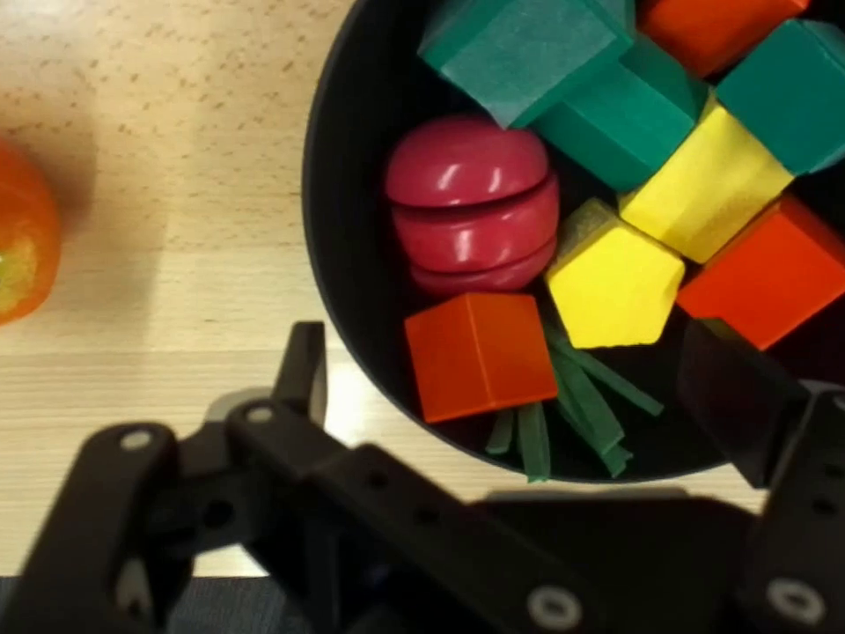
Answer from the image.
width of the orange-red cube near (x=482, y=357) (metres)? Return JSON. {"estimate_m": 0.041}
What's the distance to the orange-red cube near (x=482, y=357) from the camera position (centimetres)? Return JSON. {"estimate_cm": 18.9}
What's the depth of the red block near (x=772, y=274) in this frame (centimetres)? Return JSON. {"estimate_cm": 19.0}
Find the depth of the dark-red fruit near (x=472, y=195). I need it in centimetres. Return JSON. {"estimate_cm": 18.3}
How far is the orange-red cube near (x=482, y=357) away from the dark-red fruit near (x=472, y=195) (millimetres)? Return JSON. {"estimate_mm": 47}
